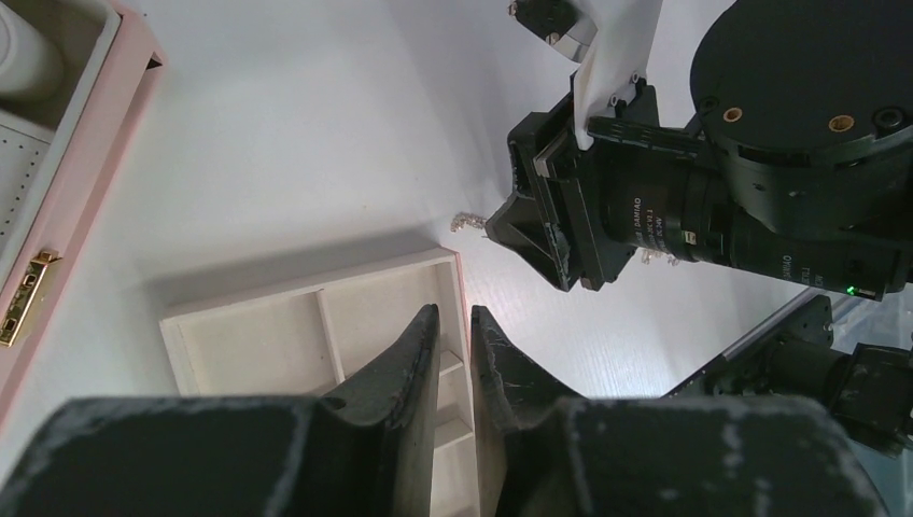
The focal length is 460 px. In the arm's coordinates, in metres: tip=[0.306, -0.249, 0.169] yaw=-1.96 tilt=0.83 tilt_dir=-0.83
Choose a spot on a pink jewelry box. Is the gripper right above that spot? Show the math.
Pink jewelry box: pixel (74, 128)
Going straight down, the gripper lands at: (348, 255)
Error right in the picture: about -0.113 m
Error up in the picture: about 0.063 m
Picture right, in the arm's axes = (cos(yaw), sin(yaw)) = (cos(-1.96), sin(-1.96)) = (-0.379, -0.925)
Picture up, in the arm's axes = (-sin(yaw), cos(yaw)) = (0.925, -0.379)
Move = error right * picture right + error up * picture up = -0.113 * (-0.379, -0.925) + 0.063 * (0.925, -0.379) = (0.101, 0.081) m
Goal = tip + move = (0.306, -0.249) + (0.101, 0.081) = (0.407, -0.168) m
Distance to move = sqrt(0.101^2 + 0.081^2) = 0.129 m
Lined up (within 0.02 m)? 0.129 >= 0.02, so no
